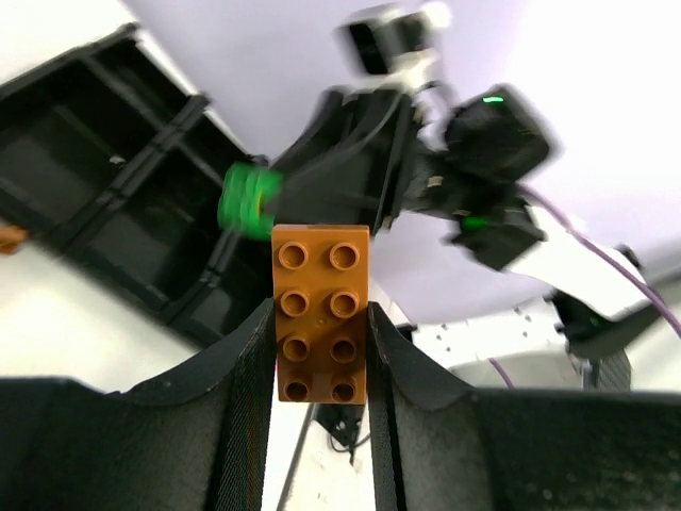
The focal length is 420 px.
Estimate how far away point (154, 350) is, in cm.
44.2
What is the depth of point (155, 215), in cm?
51.5
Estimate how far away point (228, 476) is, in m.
0.080
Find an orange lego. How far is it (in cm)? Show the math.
Position in the image: (320, 265)
Endpoints: (320, 226), (320, 402)
Size in pixels = 402 - 226 = 176 px
True size: about 6.1 cm
Distance = focal length * true size / size in pixels = 420 * 6.1 / 176 = 14.6 cm
